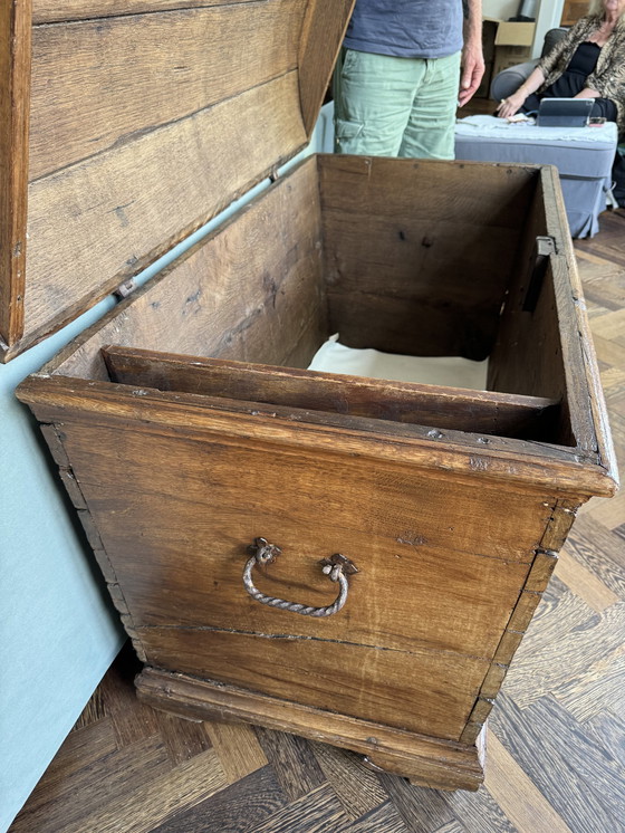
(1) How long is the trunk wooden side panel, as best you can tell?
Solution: close to 53 cm
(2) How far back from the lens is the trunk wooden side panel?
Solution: That's 96 cm.
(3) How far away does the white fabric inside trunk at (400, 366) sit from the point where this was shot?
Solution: Estimated at 171 cm.
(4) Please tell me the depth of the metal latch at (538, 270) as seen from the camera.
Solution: Estimated at 128 cm.
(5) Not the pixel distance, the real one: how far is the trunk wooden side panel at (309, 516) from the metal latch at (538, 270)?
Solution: About 58 cm, straight-line.
